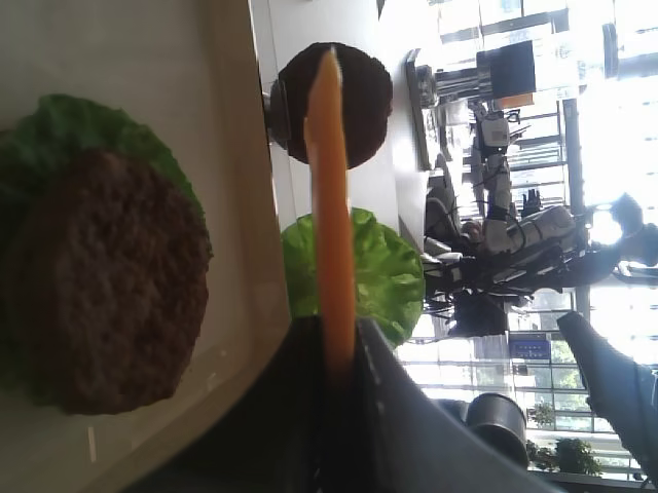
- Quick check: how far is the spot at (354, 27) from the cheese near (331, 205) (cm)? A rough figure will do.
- 57 centimeters
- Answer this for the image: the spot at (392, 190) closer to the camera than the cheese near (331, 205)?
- no
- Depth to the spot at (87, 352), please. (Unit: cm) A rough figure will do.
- 15 centimeters
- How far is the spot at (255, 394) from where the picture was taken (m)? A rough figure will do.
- 0.08 meters
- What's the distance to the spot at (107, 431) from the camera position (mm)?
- 217 millimeters
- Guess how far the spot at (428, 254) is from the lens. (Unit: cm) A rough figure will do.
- 162 centimeters
